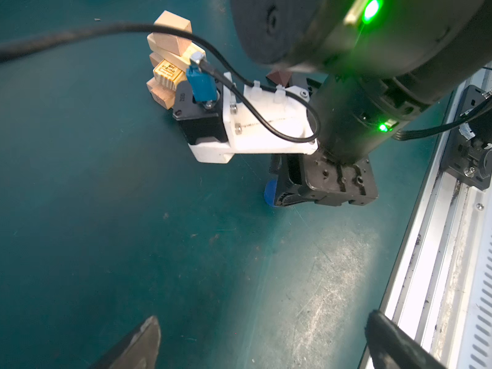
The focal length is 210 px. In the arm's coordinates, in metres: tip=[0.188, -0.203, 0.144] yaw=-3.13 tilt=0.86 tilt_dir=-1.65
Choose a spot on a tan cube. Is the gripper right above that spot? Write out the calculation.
Tan cube: at (174, 44)
Going straight down, the gripper lands at: (245, 308)
Gap right in the picture ≈ -0.083 m
Gap up in the picture ≈ 0.236 m
Picture right, in the arm's axes = (cos(yaw), sin(yaw)) = (cos(-3.13), sin(-3.13)) = (-1.000, -0.012)
Picture up, in the arm's axes = (-sin(yaw), cos(yaw)) = (0.012, -1.000)
Move = gap right × picture right + gap up × picture up = -0.083 × (-1.000, -0.012) + 0.236 × (0.012, -1.000) = (0.086, -0.235) m
Target = tip + move = (0.188, -0.203) + (0.086, -0.235) = (0.274, -0.438) m
Length of the move = √(0.086² + (-0.235)²) = 0.250 m
Lined up (within 0.02 m)? 0.250 ≥ 0.02, so no
